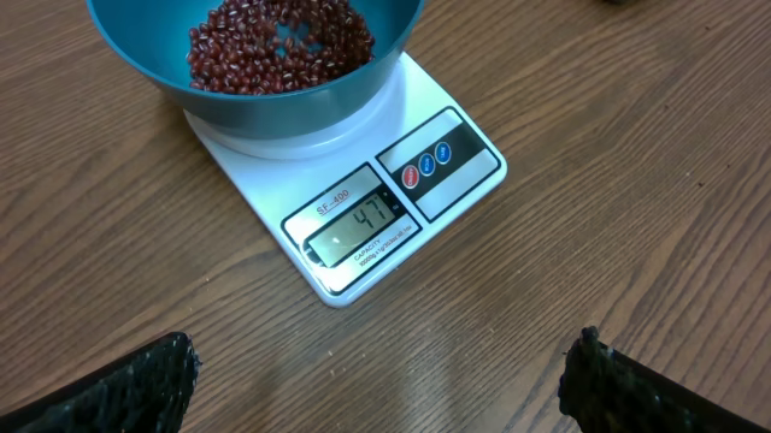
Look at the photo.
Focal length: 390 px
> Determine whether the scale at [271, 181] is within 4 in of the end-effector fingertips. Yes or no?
no
